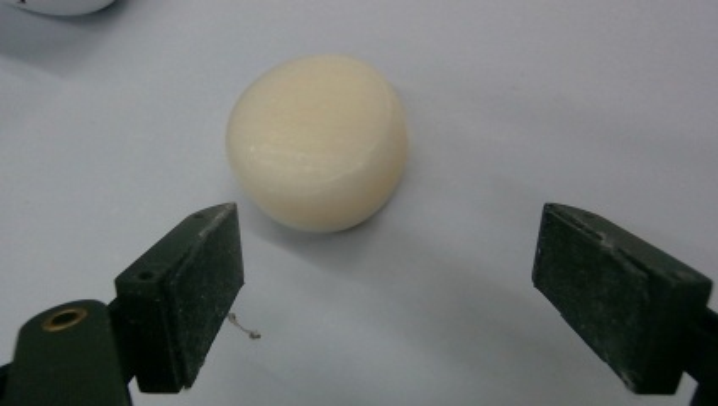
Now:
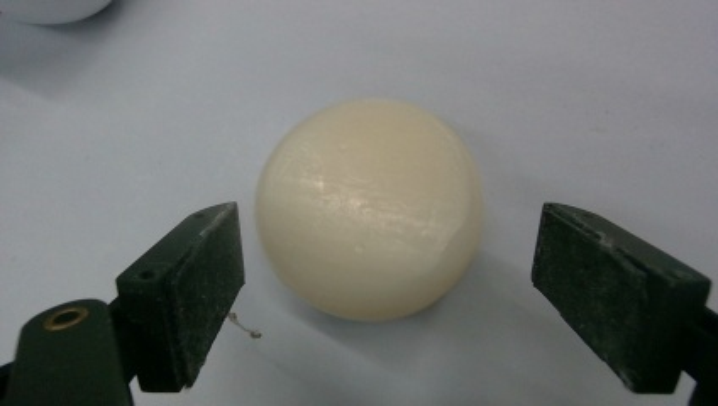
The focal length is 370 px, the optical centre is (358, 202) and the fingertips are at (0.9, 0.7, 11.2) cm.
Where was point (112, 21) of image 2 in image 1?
[116, 15]
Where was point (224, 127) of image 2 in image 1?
[208, 96]
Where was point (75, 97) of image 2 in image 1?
[81, 74]
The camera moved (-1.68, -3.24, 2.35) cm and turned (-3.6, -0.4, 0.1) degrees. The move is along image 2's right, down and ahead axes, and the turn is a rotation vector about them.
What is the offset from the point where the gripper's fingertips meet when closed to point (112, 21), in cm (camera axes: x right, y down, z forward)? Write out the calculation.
Same point in image 1: (116, 15)
Lens distortion: small
With the camera's turn undone = (116, 15) rotated by (3.6, 0.4, -0.1) degrees = (111, -14)
Disparity in y = -14 - 21 = -35 px
Pixels from centre = -14 - 202 = -216 px
Depth = (focal length * move down - pixels from centre * move ahead) / disparity = (370 * (-3.24) - (-216) * 2.35) / (-35) = (-1198.8 - (-507.6)) / (-35) = -691.2 / (-35) = 19.7 cm
Right of the camera ≈ -13.2 cm
Down from the camera ≈ -9.8 cm
From the fingertips = (right, down, depth) - fingertips = (-13.2, -9.8, 19.7) - (0.9, 0.7, 11.2) = (-14.1, -10.5, 8.5) cm
If I closed now, would that point be between the fingertips? no
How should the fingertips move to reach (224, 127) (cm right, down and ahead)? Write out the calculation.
Same point in image 1: (208, 96)
Lens distortion: small
With the camera's turn undone = (208, 96) rotated by (3.6, 0.4, -0.1) degrees = (208, 71)
Disparity in y = 71 - 127 = -56 px
Pixels from centre = 71 - 202 = -131 px
Depth = (focal length * move down - pixels from centre * move ahead) / disparity = (370 * (-3.24) - (-131) * 2.35) / (-56) = (-1198.8 - (-307.85)) / (-56) = -890.95 / (-56) = 15.9 cm
Right of the camera = (x - centre x) * depth / focal length = (224 - 358) * 15.9 / 370 = -5.8 cm
Down from the camera = (y - centre y) * depth / focal length = (127 - 202) * 15.9 / 370 = -3.2 cm
From the fingertips = (right, down, depth) - fingertips = (-5.8, -3.2, 15.9) - (0.9, 0.7, 11.2) = (-6.7, -3.9, 4.7) cm
If I closed now, would that point be between the fingertips? no
